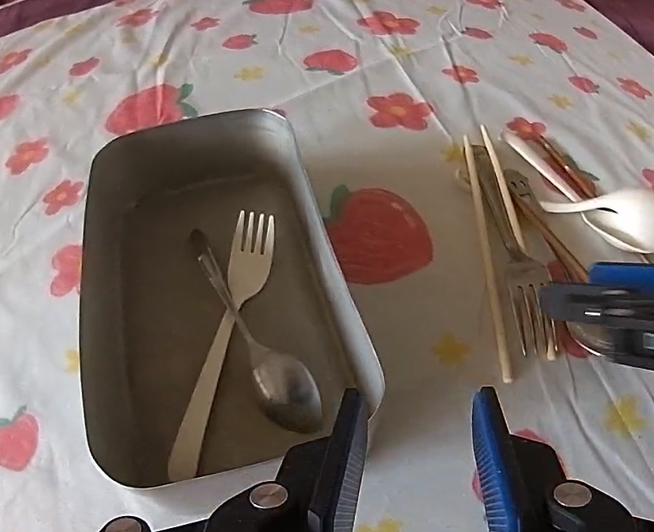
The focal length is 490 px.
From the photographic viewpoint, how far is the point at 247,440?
217 mm

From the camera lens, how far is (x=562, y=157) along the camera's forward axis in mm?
355

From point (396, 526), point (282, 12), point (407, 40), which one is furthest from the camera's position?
point (282, 12)

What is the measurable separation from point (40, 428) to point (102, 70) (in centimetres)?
35.7

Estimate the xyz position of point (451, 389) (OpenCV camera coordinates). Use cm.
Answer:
(6.2, 6.2, 23.5)

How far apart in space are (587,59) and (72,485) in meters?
0.622

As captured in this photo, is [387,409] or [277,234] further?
[277,234]

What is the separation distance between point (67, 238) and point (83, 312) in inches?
4.80

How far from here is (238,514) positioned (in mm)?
75

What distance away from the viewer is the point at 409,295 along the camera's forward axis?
271 mm

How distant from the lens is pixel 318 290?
0.271 meters

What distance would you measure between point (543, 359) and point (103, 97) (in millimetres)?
414

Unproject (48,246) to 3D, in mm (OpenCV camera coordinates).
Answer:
(-189, -14, 292)

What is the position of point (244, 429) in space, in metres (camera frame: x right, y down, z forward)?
(-0.041, 0.076, 0.221)

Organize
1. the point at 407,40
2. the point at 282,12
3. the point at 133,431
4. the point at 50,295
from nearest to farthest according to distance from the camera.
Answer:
1. the point at 133,431
2. the point at 50,295
3. the point at 407,40
4. the point at 282,12

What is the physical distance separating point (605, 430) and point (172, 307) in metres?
0.244

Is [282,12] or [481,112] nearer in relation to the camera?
[481,112]

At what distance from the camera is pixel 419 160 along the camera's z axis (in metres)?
0.344

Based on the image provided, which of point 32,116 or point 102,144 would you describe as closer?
point 102,144

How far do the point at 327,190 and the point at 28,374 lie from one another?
0.220 metres

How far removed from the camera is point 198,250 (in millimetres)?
285

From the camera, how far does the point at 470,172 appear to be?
0.326 metres

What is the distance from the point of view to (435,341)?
0.252 m
